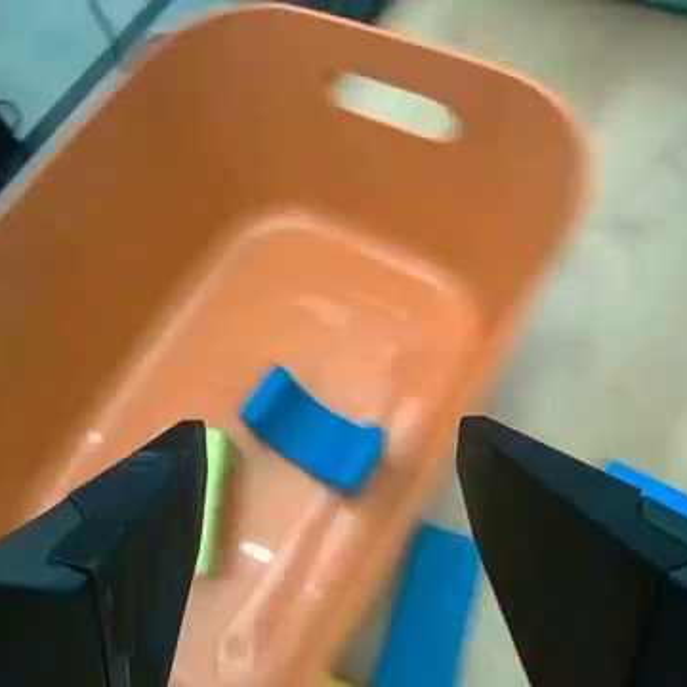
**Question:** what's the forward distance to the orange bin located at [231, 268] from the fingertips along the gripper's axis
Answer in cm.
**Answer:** 24.6cm

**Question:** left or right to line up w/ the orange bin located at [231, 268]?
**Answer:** left

